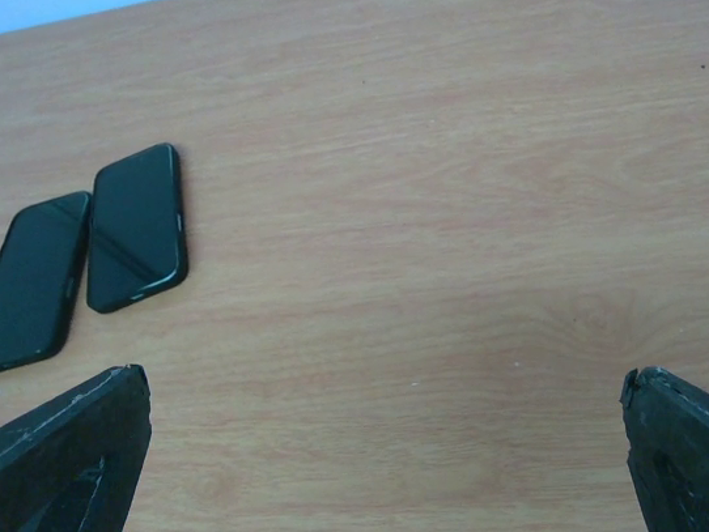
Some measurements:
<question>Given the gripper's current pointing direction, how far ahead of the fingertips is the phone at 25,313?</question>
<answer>It's 0.226 m.</answer>
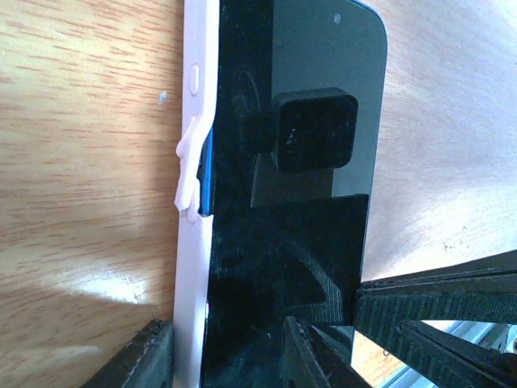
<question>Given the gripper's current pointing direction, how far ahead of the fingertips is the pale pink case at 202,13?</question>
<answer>It's 0.021 m.</answer>
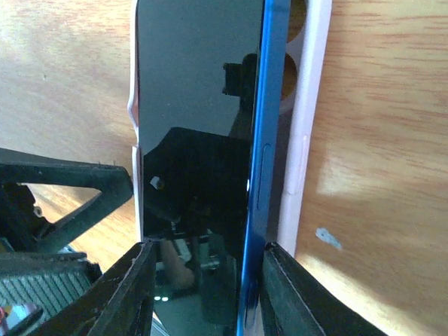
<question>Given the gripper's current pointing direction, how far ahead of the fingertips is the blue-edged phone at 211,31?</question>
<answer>It's 0.024 m.</answer>
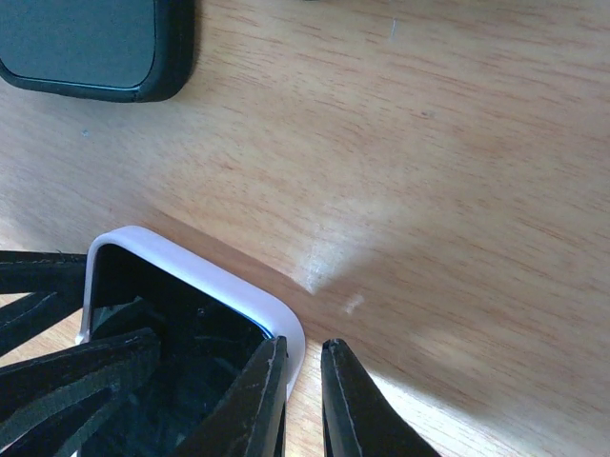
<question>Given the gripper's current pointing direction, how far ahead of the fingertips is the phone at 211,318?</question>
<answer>It's 0.013 m.</answer>
